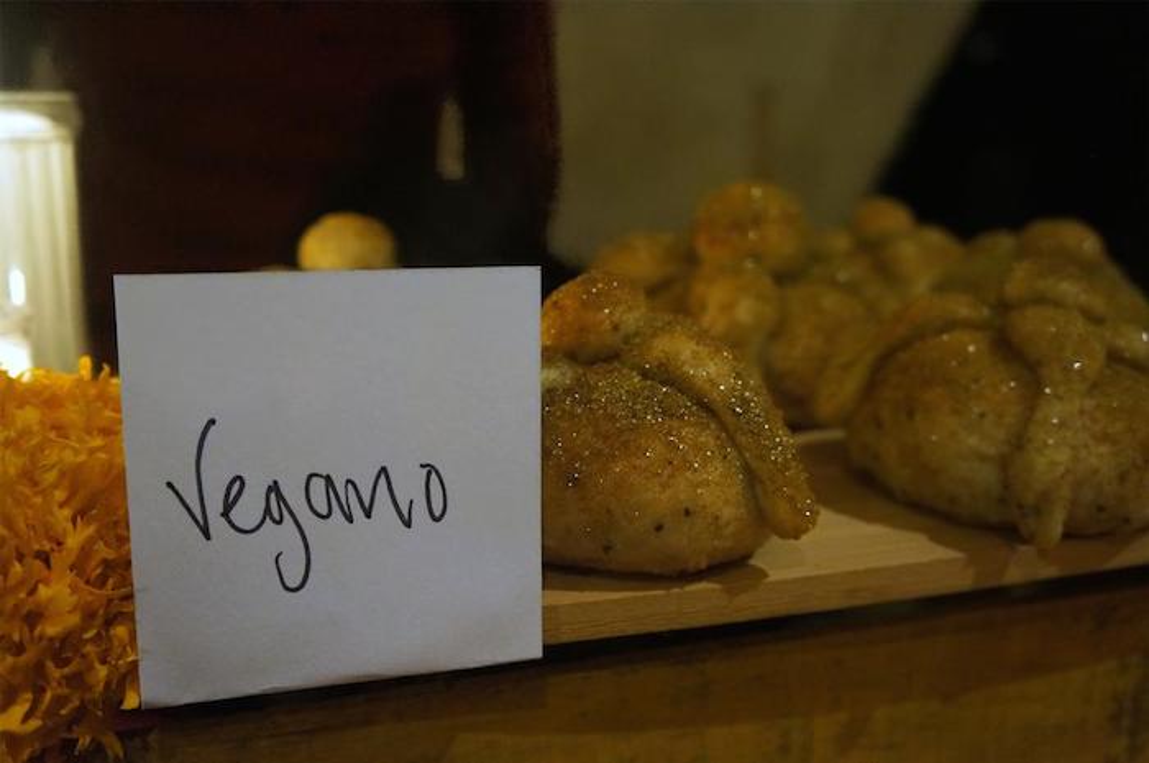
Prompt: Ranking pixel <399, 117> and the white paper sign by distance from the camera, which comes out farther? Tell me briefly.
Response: Pixel <399, 117> is farther.

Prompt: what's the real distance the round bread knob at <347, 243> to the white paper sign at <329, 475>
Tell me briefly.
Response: roughly 10.4 cm

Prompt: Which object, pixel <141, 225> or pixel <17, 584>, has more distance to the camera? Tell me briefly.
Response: Pixel <141, 225> is the farther one.

